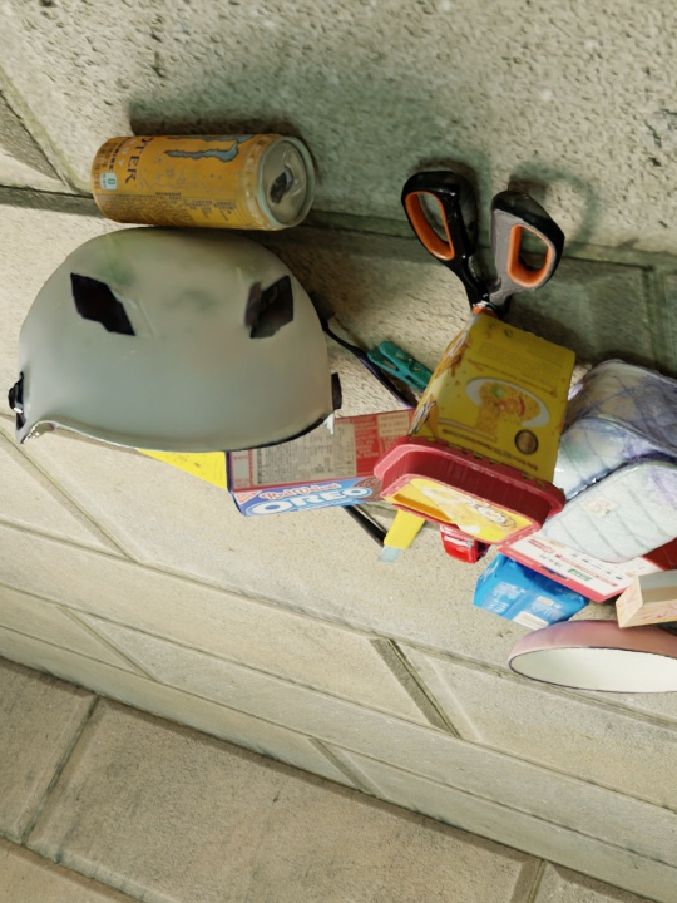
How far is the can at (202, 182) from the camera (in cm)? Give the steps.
Edge pixels: (91, 182), (313, 182)
Physical span ~ 14.2 cm
Span in the image = 313 - 91 = 222 px
Focal length ~ 1150 px
Distance = focal length * physical span / span in the image = 1150 * 14.2 / 222 = 73.6 cm
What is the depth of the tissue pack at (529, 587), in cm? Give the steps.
Edge pixels: (481, 574), (569, 619)
Physical span ~ 9.7 cm
Span in the image = sqrt((569 - 481)**2 + (619 - 574)**2) = 99 px
Distance = focal length * physical span / span in the image = 1150 * 9.7 / 99 = 112.7 cm
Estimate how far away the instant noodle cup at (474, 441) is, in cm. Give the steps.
Edge pixels: (532, 333), (444, 526)
Physical span ~ 14.2 cm
Span in the image = sqrt((532 - 444)**2 + (526 - 333)**2) = 212 px
Distance = focal length * physical span / span in the image = 1150 * 14.2 / 212 = 77.0 cm
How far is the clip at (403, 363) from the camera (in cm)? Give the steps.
Edge pixels: (372, 347), (427, 385)
Physical span ~ 5.2 cm
Span in the image = sqrt((427 - 372)**2 + (385 - 347)**2) = 67 px
Distance = focal length * physical span / span in the image = 1150 * 5.2 / 67 = 89.3 cm
